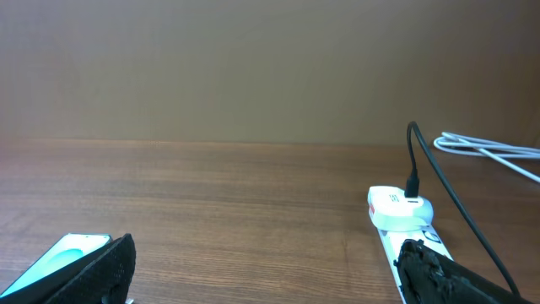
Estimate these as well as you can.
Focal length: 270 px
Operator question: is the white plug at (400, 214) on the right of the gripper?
Yes.

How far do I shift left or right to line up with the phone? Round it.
Left by 24cm.

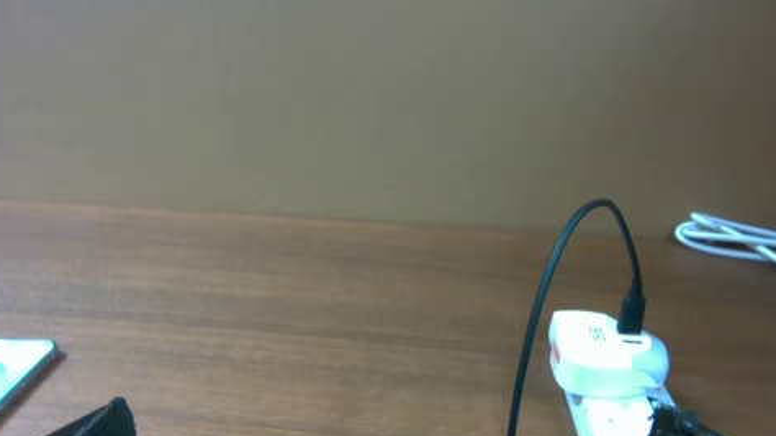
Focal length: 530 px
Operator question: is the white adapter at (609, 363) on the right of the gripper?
Yes.

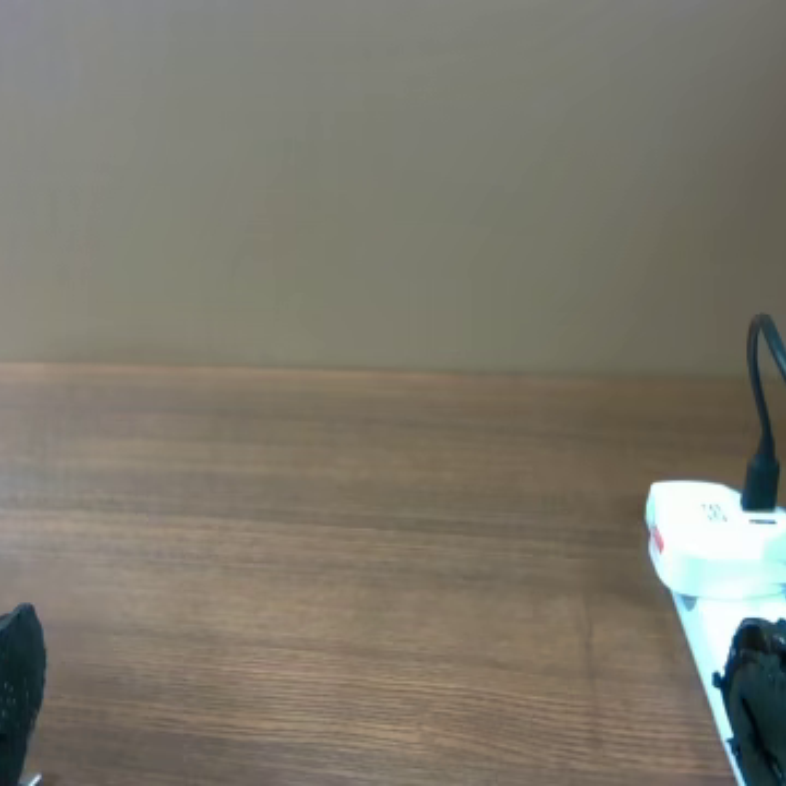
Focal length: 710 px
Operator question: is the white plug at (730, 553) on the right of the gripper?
Yes.

